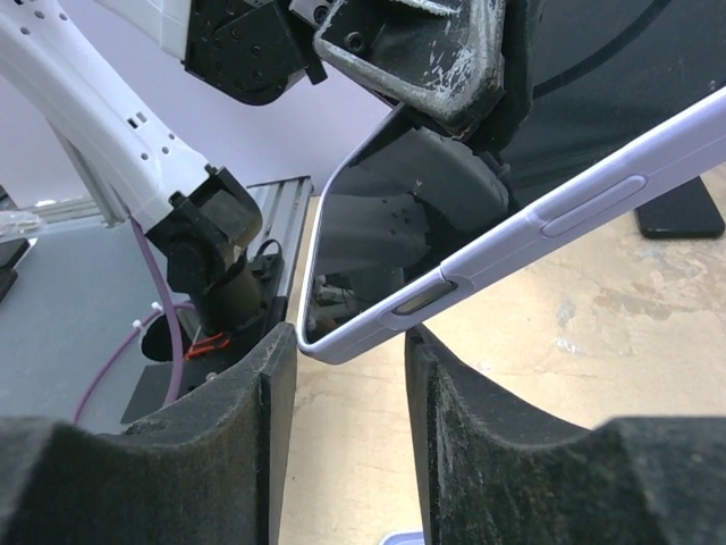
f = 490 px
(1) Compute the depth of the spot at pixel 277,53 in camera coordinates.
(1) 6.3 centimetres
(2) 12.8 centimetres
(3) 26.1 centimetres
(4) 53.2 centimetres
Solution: (3)
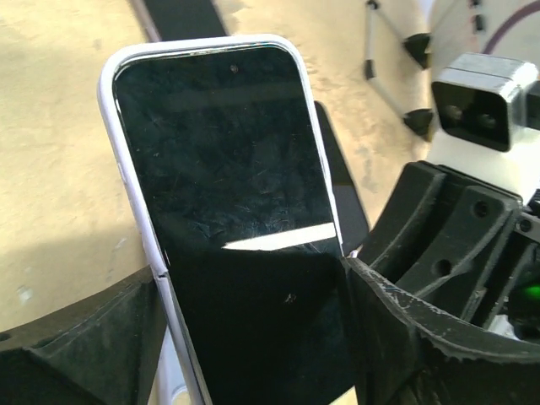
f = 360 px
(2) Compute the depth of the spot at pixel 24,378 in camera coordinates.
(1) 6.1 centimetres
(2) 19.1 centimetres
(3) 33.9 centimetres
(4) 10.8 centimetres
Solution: (1)
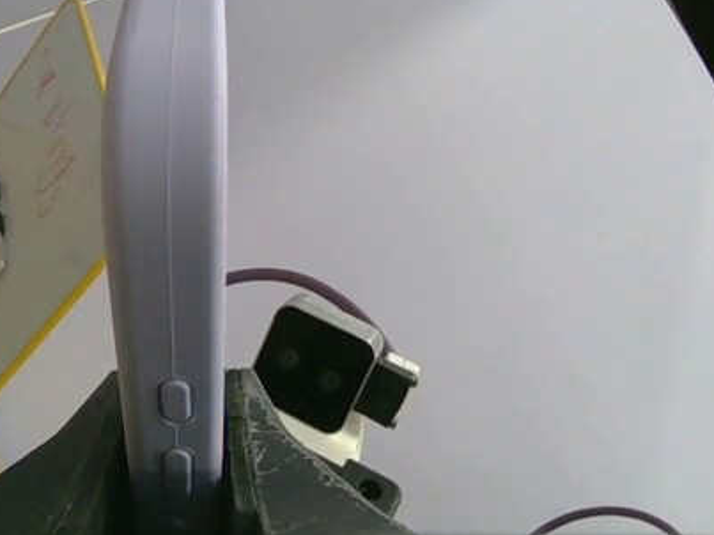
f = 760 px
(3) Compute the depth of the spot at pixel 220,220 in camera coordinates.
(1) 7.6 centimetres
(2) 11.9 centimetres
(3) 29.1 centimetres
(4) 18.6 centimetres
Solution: (1)
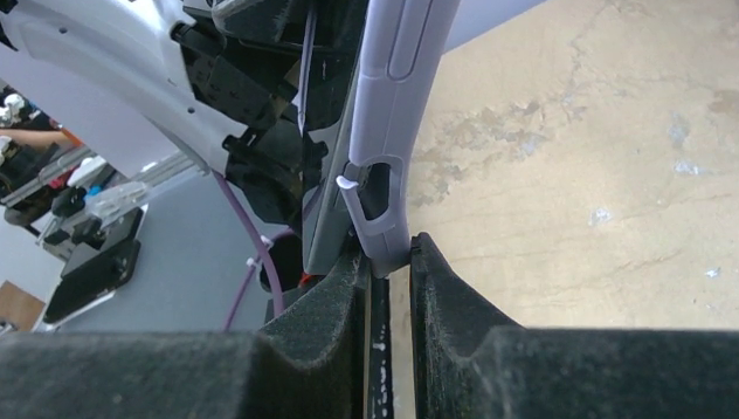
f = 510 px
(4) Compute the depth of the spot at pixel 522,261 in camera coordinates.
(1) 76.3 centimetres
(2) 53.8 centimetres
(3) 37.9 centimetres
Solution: (3)
